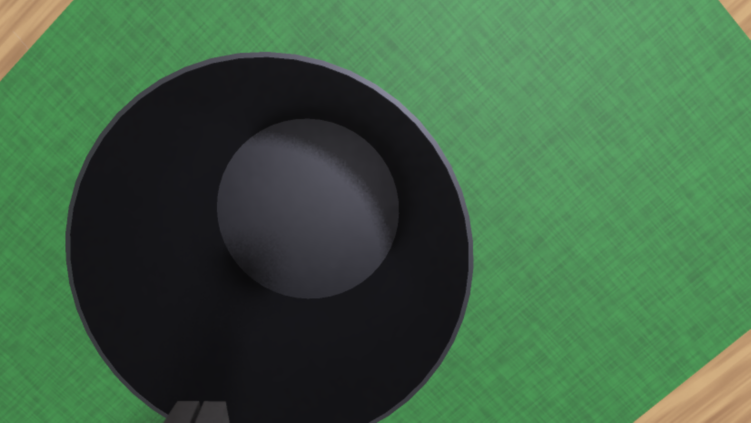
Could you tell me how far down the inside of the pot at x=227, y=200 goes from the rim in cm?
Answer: Approx. 11.4 centimetres
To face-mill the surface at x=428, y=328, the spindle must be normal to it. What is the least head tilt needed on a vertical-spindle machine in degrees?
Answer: Approx. 83 deg
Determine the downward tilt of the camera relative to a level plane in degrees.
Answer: Approx. 80 deg
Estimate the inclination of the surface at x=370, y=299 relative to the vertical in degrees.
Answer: Approx. 12 deg
